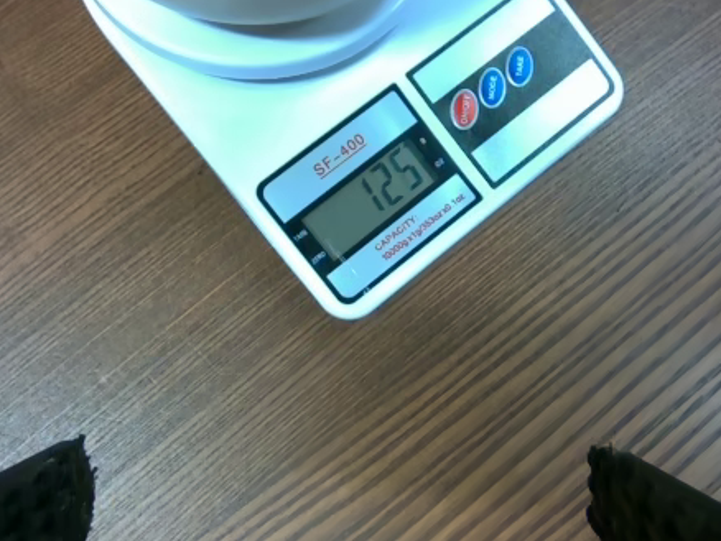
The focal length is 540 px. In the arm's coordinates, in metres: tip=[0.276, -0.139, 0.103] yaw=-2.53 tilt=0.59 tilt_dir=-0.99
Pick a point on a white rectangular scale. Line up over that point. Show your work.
White rectangular scale: pixel (318, 110)
Spot straight below the gripper: (347, 410)
Gap right in the image ≈ -0.012 m
Gap up in the image ≈ 0.111 m
Image right, in the arm's axes = (cos(yaw), sin(yaw)) = (cos(-2.53), sin(-2.53)) = (-0.819, -0.574)
Image up, in the arm's axes = (-sin(yaw), cos(yaw)) = (0.574, -0.819)
Move = gap right · image right + gap up · image up = -0.012 · (-0.819, -0.574) + 0.111 · (0.574, -0.819) = (0.074, -0.084) m
New position = tip + move = (0.276, -0.139) + (0.074, -0.084) = (0.350, -0.223) m
Length of the move = √(0.074² + (-0.084)²) = 0.112 m
Lined up to begin with (within 0.02 m)? 0.112 ≥ 0.02, so no
